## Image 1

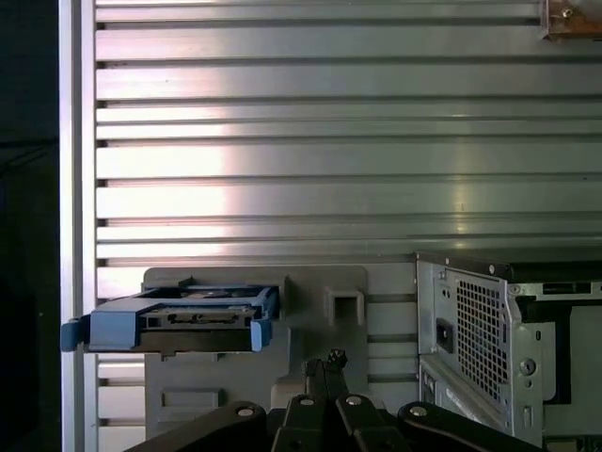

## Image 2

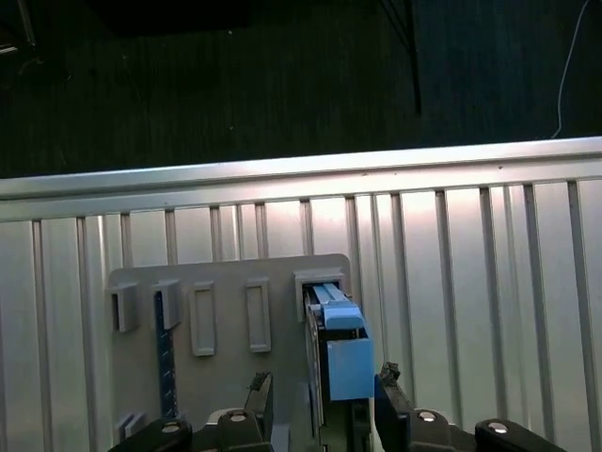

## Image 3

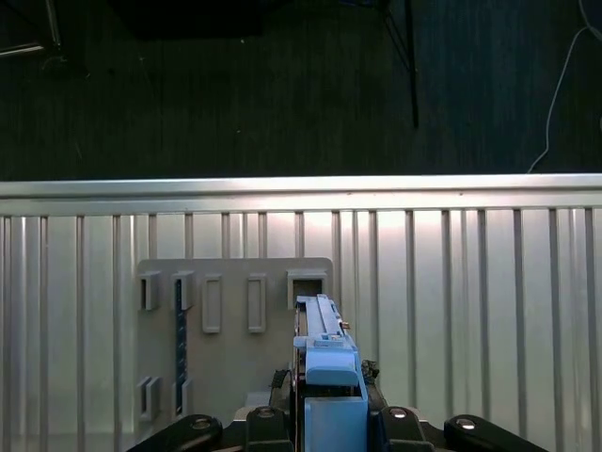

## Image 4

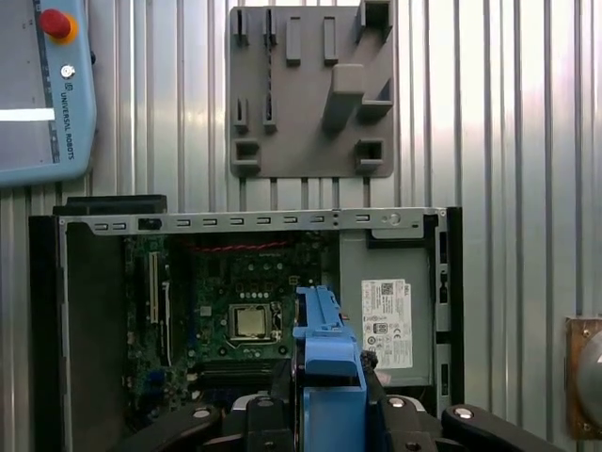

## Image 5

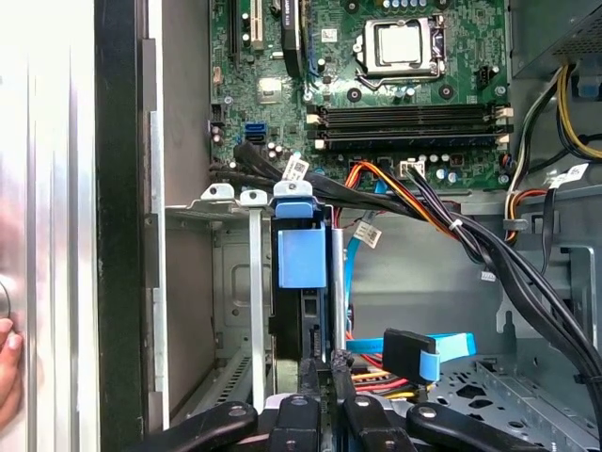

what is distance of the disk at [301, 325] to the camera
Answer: 171 mm
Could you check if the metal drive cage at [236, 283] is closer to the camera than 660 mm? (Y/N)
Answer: Y
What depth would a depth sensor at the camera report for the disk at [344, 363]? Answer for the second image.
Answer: 166 mm
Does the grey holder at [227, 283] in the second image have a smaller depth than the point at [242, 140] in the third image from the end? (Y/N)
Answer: Y
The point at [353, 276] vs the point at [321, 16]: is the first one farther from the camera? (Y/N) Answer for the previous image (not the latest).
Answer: N
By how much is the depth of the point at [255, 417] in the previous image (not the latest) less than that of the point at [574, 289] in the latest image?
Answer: 192 mm
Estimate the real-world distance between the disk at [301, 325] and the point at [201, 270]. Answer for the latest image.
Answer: 140 mm
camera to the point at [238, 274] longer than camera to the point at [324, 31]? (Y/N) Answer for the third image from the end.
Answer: N
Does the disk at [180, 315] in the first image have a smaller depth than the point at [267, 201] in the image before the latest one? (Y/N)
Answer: Y
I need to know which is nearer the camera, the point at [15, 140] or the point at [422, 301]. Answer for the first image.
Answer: the point at [422, 301]
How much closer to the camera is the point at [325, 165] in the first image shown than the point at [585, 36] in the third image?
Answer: 885 mm
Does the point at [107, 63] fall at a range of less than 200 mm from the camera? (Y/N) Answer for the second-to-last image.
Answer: N
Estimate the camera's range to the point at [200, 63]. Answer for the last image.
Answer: 291 mm
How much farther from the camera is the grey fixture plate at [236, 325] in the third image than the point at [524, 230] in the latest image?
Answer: 119 mm
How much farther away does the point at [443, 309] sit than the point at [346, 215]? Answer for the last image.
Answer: 42 mm
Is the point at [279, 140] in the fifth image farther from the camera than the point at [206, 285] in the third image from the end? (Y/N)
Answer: N
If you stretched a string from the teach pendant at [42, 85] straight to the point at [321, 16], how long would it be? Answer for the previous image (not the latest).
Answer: 349 mm
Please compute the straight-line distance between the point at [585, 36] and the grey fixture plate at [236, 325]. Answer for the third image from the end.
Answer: 1551 mm
